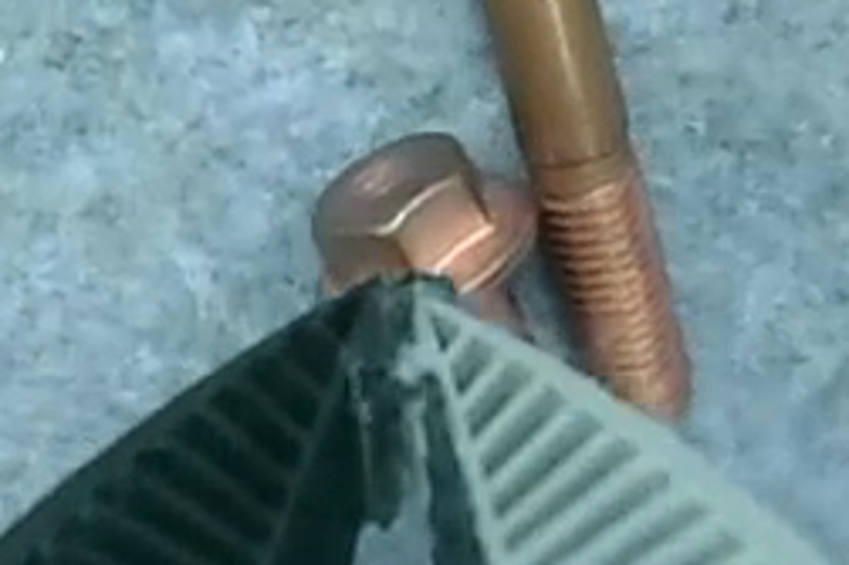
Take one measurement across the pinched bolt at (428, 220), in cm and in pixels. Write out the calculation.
Real size: about 1.9 cm
Opposite edges: (319, 198), (534, 242)
Apparent size = sqrt((534 - 319)^2 + (242 - 198)^2) = 219 px
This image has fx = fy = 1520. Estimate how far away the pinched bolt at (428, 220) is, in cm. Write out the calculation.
Distance = focal length * real size / apparent size = 1520 * 1.9 / 219 = 13.2 cm
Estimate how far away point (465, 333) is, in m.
0.119
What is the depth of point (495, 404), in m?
0.113
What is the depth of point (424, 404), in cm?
11.9
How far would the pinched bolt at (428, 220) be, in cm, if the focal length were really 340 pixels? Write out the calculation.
Distance = focal length * real size / apparent size = 340 * 1.9 / 219 = 2.9 cm
